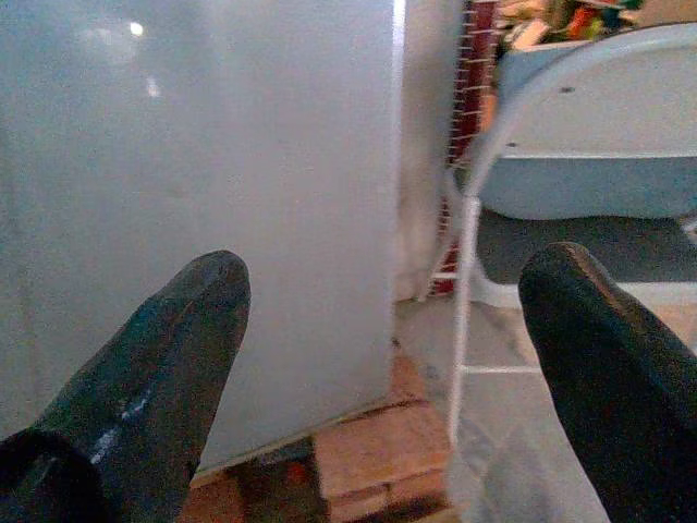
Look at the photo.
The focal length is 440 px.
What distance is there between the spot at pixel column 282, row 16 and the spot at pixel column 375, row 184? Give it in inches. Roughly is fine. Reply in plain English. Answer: Straight-line distance, the spot at pixel column 282, row 16 to the spot at pixel column 375, row 184: 7 in.
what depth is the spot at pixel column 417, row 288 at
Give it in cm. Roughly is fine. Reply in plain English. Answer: The spot at pixel column 417, row 288 is at a depth of 114 cm.
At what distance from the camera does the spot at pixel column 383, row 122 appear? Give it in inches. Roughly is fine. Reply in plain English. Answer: The distance from the camera to the spot at pixel column 383, row 122 is 17 in.
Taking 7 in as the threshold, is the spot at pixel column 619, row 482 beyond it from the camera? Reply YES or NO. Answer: NO
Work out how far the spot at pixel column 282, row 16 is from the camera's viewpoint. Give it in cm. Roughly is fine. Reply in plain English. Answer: From where the picture was taken, the spot at pixel column 282, row 16 is about 34 cm away.
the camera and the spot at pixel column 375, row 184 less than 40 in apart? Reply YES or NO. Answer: YES
